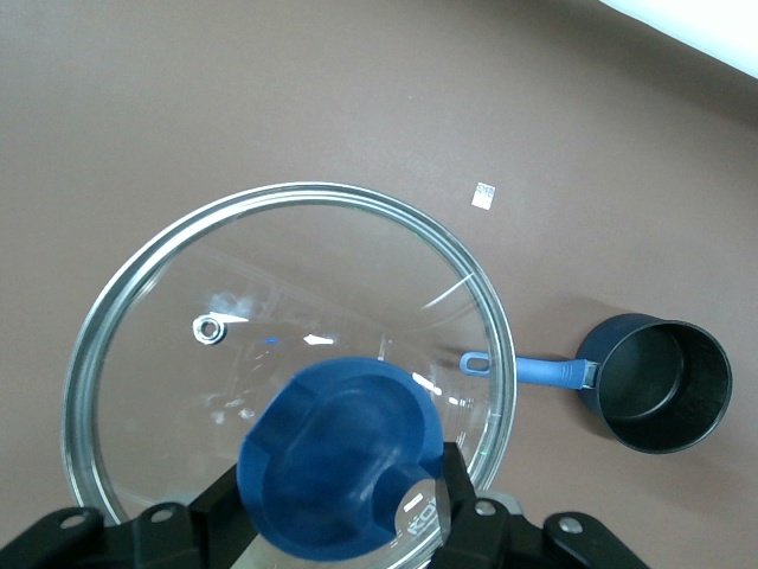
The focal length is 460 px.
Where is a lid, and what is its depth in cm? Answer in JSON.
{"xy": [275, 281], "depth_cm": 47.3}
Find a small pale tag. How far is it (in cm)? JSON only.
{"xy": [486, 192], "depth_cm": 60.4}
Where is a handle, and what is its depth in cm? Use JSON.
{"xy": [575, 373], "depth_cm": 54.9}
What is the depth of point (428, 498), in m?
0.19
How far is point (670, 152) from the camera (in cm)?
60.2
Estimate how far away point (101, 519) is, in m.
0.10
